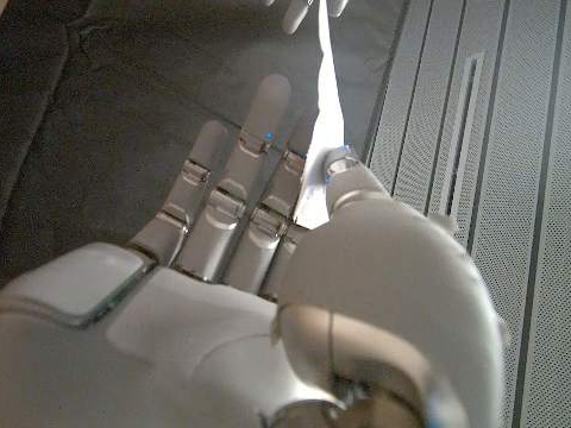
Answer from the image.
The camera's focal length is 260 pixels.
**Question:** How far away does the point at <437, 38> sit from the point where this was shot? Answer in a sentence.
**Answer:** It's about 74.6 inches away.

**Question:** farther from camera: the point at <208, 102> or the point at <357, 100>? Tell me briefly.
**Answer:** The point at <357, 100>, I'd say.

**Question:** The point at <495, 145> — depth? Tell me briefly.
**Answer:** 54.7 inches from the camera.

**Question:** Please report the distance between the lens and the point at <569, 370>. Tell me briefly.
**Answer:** About 37.1 inches.

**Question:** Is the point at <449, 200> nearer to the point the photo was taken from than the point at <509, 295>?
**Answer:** No.

